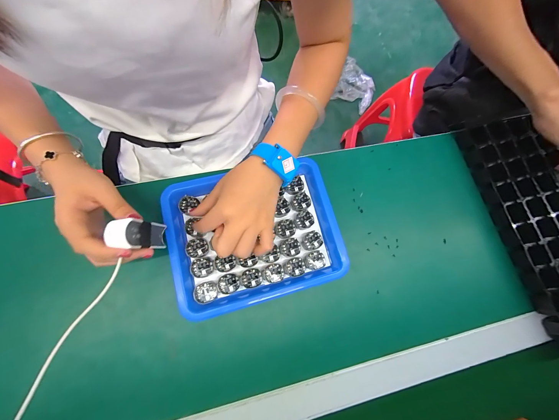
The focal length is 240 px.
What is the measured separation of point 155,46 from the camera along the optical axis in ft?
0.588

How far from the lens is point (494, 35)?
33.9 centimetres

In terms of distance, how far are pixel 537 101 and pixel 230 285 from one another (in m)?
0.485

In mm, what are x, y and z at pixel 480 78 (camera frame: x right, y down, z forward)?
(405, -266, 494)

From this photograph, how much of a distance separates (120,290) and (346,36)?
421 mm

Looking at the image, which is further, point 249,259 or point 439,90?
point 439,90

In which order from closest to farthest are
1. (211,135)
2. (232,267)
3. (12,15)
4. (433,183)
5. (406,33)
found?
(12,15), (232,267), (211,135), (433,183), (406,33)

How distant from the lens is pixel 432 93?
1.970ft

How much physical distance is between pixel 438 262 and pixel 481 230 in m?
0.090

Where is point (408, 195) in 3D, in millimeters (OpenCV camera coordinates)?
(201, -22, 381)

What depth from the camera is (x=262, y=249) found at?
28.1 cm

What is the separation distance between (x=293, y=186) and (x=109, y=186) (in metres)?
0.223

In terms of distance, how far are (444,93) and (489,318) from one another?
1.557 ft

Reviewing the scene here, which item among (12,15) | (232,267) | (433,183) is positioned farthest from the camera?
(433,183)

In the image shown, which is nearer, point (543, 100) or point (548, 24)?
point (543, 100)

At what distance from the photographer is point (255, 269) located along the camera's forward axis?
322 mm

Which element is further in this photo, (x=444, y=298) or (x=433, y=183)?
(x=433, y=183)

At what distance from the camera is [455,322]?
34.0 centimetres

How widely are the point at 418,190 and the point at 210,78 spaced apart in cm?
33.6

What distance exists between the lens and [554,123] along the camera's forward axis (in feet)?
1.096

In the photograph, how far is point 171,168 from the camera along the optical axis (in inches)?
14.26

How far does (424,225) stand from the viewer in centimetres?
37.3

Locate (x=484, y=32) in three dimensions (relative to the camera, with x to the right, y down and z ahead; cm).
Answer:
(28.7, -24.8, 34.2)
